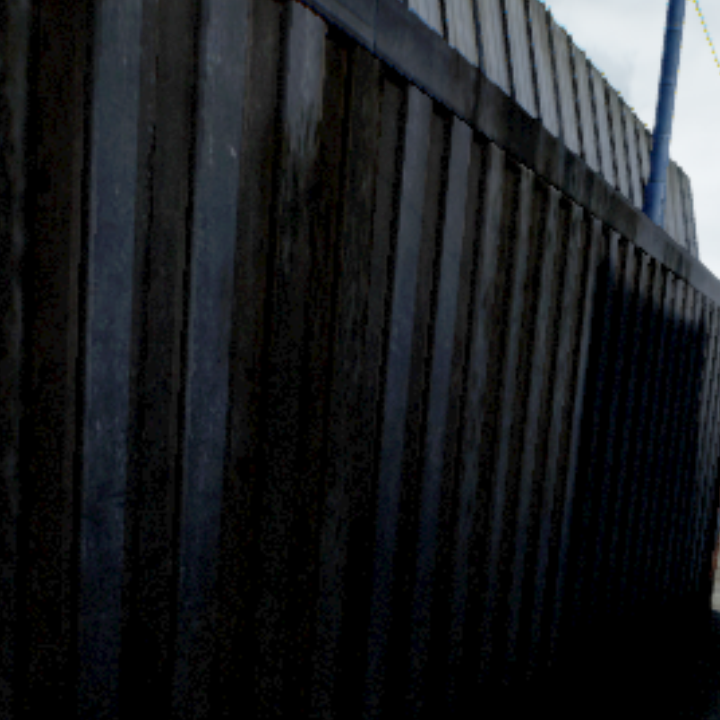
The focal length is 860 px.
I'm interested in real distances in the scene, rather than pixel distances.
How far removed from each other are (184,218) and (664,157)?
11172mm

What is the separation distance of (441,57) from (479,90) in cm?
29

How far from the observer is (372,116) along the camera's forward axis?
109 inches

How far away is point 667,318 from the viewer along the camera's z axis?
574cm

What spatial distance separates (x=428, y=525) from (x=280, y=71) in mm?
1601

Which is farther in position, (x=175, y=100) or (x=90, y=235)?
(x=175, y=100)

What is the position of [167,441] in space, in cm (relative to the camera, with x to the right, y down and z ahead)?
(-46, 21, 212)

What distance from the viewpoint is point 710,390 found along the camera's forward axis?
23.2 ft

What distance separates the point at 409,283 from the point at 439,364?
0.35 m

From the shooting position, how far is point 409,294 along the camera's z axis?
300 cm

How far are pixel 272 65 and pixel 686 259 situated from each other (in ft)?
14.1

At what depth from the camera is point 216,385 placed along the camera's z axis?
2.23 meters

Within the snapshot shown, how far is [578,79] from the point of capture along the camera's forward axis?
928 inches

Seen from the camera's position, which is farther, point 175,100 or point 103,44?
point 175,100

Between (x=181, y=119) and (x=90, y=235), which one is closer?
(x=90, y=235)

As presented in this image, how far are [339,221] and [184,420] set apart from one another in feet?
2.78

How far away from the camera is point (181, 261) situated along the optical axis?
216 centimetres

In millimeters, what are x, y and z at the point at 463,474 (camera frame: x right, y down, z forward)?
(422, 472, 3387)

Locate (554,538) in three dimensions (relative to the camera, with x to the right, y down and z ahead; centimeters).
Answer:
(102, 94, 432)

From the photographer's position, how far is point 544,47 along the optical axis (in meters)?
21.5

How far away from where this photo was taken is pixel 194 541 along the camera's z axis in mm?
2165
